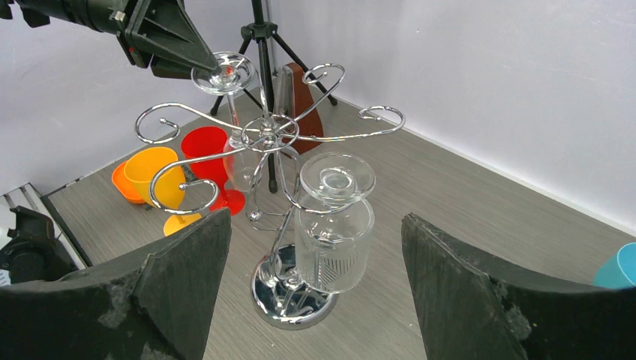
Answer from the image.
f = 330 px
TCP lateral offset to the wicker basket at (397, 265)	wicker basket not found
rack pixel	(270, 131)
